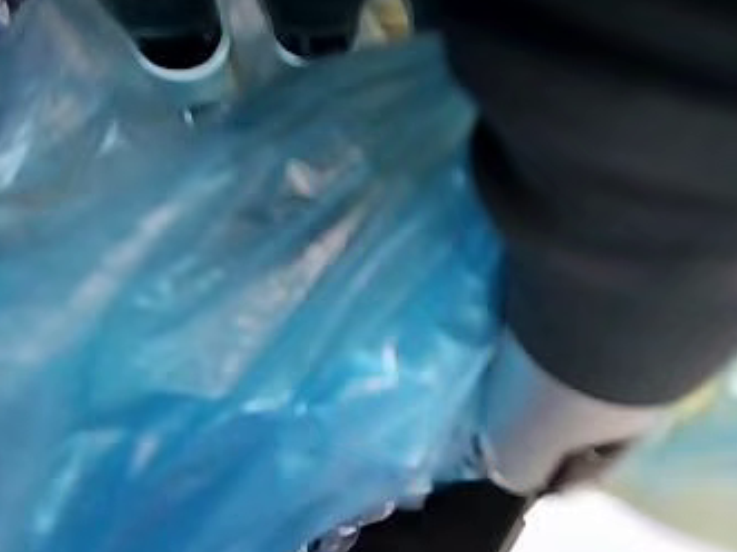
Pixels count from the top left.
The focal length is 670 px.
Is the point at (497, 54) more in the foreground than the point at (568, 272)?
yep
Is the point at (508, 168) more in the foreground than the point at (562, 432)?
yep
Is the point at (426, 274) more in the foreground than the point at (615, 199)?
nope
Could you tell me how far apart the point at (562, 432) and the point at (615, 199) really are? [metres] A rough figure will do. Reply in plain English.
I get 0.07m.
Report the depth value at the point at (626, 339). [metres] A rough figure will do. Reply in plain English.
Roughly 0.11m.
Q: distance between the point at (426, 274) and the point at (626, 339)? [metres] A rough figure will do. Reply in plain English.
It's about 0.04m.
